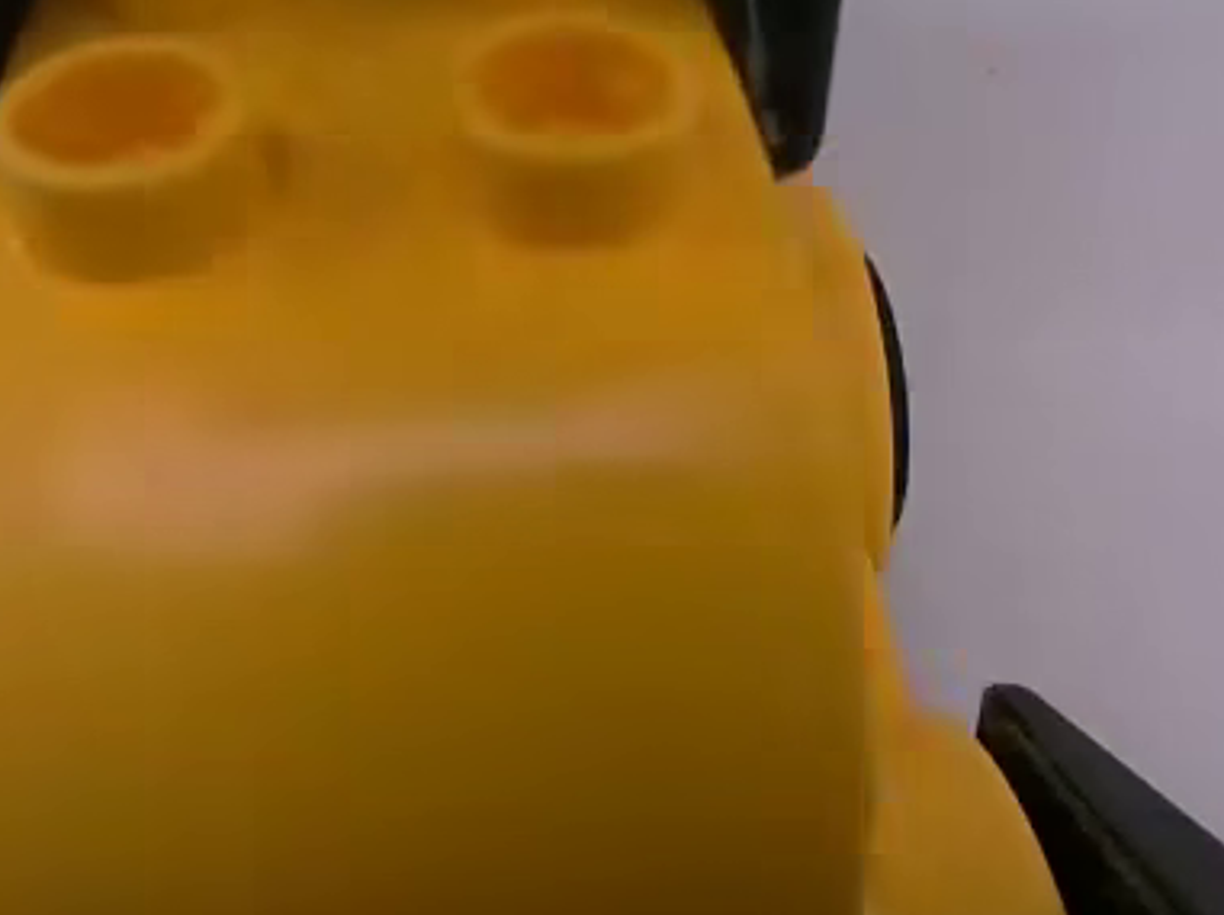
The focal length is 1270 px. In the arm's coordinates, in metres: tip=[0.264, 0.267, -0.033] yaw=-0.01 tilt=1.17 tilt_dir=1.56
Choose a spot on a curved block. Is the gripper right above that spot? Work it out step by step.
Curved block: at (367, 711)
Where the gripper would land: (569, 765)
Error right in the image: about -0.007 m
Error up in the image: about -0.018 m (measured in the arm's xy plane; from this camera angle, the point appears above the landing spot)
Image right, in the arm's axes = (cos(yaw), sin(yaw)) = (cos(-0.01), sin(-0.01)) = (1.000, -0.010)
Image up, in the arm's axes = (-sin(yaw), cos(yaw)) = (0.010, 1.000)
Move = error right * image right + error up * image up = -0.007 * (1.000, -0.010) + (-0.018) * (0.010, 1.000) = (-0.007, -0.018) m
New position = tip + move = (0.264, 0.267) + (-0.007, -0.018) = (0.257, 0.249) m
Distance to move = sqrt((-0.007)^2 + (-0.018)^2) = 0.019 m
Lined up (within 0.02 m)? 0.019 < 0.02, so yes
